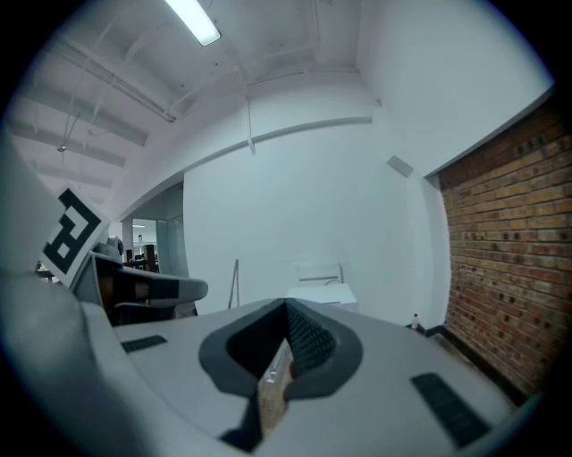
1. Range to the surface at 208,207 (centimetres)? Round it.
130 centimetres.
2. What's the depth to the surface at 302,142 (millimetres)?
1114 millimetres.
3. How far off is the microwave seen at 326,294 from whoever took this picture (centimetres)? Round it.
82 centimetres.
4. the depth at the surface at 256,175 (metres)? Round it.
1.19 metres.
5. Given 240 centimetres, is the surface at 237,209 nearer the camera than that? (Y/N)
Y.
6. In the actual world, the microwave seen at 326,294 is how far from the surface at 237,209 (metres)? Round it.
1.03 metres.
